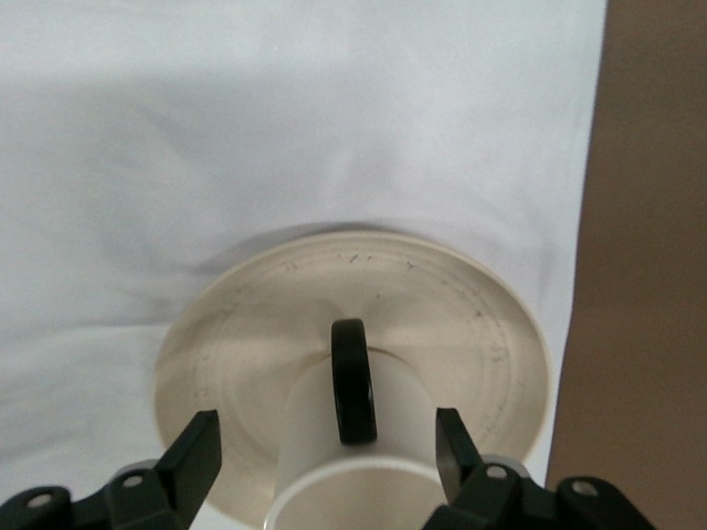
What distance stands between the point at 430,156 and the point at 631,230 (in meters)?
0.12

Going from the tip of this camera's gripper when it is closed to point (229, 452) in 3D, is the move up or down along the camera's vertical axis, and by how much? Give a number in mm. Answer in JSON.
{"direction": "down", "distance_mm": 59}

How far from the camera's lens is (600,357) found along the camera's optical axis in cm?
27.1

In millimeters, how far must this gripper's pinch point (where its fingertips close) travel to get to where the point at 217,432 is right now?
41

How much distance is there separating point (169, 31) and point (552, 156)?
0.19m

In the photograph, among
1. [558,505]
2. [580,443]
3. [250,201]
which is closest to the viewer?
[558,505]

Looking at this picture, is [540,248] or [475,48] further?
[540,248]

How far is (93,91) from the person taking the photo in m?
0.20

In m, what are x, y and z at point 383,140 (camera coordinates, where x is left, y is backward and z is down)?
(-0.014, -0.210, -0.062)

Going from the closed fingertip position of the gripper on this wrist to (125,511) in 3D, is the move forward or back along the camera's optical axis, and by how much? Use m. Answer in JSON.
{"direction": "back", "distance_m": 0.069}

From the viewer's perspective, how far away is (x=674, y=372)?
278 millimetres

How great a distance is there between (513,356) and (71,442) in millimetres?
288

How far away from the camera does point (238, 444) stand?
27.3cm

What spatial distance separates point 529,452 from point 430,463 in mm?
112

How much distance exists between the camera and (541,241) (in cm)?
23.4

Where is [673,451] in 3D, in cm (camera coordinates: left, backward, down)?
(-22.9, -30.6, 13.3)

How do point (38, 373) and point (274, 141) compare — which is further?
point (38, 373)

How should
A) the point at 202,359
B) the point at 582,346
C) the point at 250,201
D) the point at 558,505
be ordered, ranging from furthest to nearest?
the point at 582,346 > the point at 202,359 > the point at 250,201 > the point at 558,505

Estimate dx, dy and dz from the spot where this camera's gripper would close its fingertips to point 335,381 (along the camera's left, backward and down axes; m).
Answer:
(-0.002, -0.015, -0.012)

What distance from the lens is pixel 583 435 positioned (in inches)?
11.69

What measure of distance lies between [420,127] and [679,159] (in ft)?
0.46

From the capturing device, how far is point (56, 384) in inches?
10.21

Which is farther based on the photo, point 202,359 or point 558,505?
point 202,359

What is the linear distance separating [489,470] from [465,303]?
140 millimetres

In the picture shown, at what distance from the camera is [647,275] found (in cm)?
24.8

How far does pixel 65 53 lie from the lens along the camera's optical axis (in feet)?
0.62

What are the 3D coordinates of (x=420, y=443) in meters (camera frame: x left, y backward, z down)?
(-0.029, -0.192, 0.080)
